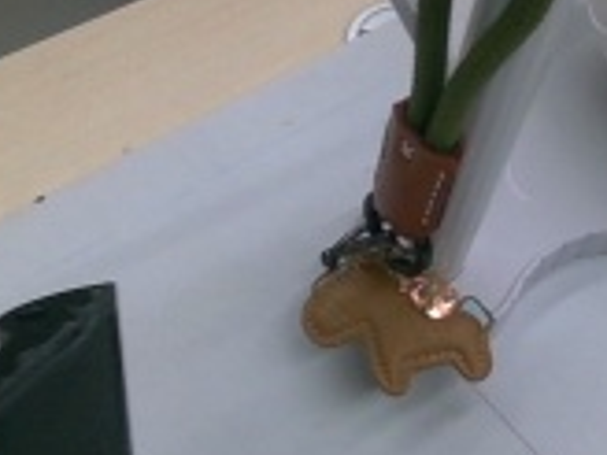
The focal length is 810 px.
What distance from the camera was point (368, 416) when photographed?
0.238 m

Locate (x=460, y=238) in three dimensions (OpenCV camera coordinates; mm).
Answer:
(46, 3, 230)

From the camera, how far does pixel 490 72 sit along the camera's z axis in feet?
0.534

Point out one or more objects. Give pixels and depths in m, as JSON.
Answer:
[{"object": "tan leather charm", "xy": [397, 331], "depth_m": 0.233}]

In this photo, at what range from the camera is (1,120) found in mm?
316

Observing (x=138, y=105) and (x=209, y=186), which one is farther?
(x=138, y=105)

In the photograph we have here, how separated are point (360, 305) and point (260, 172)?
71 mm

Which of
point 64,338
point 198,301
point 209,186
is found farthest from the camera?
point 209,186

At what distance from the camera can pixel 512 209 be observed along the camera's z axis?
0.264 metres

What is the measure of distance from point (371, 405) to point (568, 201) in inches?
3.81

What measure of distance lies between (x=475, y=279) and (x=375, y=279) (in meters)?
0.034

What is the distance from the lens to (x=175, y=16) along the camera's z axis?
1.149 ft

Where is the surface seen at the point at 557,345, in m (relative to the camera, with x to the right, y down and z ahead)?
(0.083, 0.038, 0.253)

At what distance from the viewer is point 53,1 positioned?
4.037 feet

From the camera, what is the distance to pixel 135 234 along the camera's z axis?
26.9 cm

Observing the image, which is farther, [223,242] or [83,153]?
[83,153]

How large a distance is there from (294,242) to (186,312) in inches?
1.68

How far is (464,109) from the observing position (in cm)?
17.6
